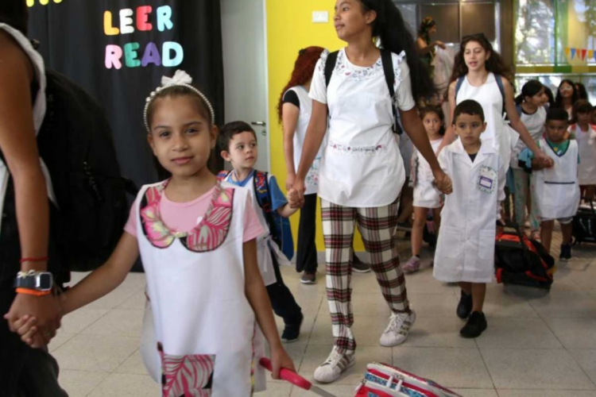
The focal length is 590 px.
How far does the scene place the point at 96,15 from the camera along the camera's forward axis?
4.57 m

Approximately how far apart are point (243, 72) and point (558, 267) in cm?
297

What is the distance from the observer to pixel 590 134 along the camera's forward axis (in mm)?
5434

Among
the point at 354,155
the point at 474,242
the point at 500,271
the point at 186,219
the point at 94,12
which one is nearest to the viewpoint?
the point at 186,219

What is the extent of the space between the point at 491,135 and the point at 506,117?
672 mm

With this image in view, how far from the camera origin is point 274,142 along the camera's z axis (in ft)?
15.3

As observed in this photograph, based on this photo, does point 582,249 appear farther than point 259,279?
Yes

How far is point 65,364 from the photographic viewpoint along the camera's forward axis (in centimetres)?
270

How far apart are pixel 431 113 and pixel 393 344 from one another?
7.48ft

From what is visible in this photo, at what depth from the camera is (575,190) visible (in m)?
4.23

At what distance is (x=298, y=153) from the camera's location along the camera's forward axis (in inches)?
150

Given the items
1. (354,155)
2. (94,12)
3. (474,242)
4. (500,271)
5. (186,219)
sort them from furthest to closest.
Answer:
(94,12) → (500,271) → (474,242) → (354,155) → (186,219)

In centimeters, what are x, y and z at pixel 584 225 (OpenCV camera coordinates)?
(242, 23, 495)

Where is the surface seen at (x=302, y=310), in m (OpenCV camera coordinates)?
(0.03, 0.66, 3.42)

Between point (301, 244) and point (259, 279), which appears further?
point (301, 244)

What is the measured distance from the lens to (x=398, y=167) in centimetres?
251

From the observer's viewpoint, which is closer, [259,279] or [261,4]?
[259,279]

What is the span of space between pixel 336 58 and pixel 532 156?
7.47 feet

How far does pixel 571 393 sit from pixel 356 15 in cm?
175

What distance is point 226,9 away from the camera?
5023mm

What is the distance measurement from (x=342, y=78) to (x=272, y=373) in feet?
4.77

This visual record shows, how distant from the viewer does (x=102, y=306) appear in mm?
3609

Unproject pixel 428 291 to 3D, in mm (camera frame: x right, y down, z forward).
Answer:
(851, 603, 3811)
